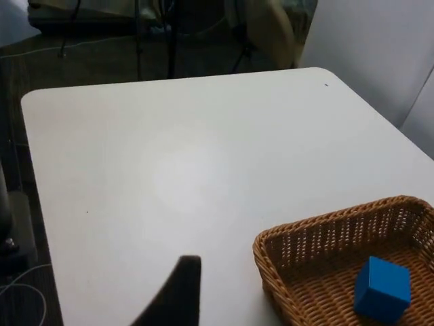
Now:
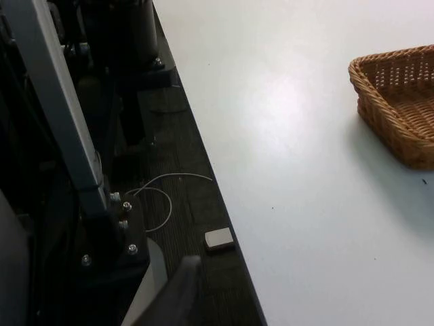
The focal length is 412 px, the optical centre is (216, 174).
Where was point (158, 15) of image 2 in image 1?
[26, 132]
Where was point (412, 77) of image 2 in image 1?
[319, 245]
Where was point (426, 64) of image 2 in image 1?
[334, 231]
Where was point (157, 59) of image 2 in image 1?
[8, 240]
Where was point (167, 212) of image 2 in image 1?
[40, 315]
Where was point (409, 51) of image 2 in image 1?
[316, 221]
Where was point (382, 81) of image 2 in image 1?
[289, 252]
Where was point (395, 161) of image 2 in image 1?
out of view
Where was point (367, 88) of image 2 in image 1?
[276, 284]
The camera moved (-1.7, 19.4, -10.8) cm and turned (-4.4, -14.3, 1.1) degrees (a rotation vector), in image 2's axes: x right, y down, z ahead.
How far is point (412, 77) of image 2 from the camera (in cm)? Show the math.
Same point in image 1: (319, 245)
Lens distortion: small
Without the rotation = (319, 245) rotated by (4.4, 14.3, -1.1) degrees = (438, 215)
Parallax in y = 215 - 77 = 138 px
Pixels from centre = 215 - 174 = 41 px
Depth = (focal length × move down - pixels from centre × move ahead) / parallax = (412 × 19.4 - 41 × (-10.8)) / 138 = (7992.8 - (-442.8)) / 138 = 8435.6 / 138 = 61.1 cm
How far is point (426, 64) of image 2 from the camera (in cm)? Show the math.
Same point in image 1: (334, 231)
Lens distortion: small
Without the rotation = (334, 231) rotated by (4.4, 14.3, -1.1) degrees = (456, 200)
Parallax in y = 200 - 64 = 136 px
Pixels from centre = 200 - 174 = 26 px
Depth = (focal length × move down - pixels from centre × move ahead) / parallax = (412 × 19.4 - 26 × (-10.8)) / 136 = (7992.8 - (-280.8)) / 136 = 8273.6 / 136 = 60.8 cm
